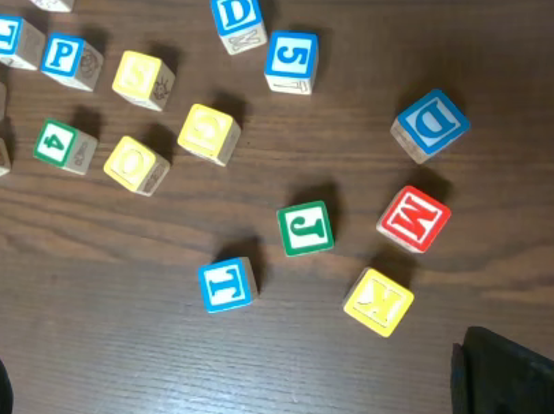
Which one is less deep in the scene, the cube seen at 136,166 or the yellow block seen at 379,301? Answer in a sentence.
Comparing how far the cube seen at 136,166 and the yellow block seen at 379,301 are from the camera, the nearer is the yellow block.

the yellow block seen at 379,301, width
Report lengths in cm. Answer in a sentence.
Edge to edge, the yellow block seen at 379,301 spans 3.1 cm.

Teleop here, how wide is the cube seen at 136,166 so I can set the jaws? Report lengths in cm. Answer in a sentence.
The width across the cube seen at 136,166 works out to 3.8 cm.

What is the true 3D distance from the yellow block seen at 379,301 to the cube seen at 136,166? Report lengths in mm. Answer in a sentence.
In the real scene, the yellow block seen at 379,301 and the cube seen at 136,166 are separated by 179 mm, point to point.

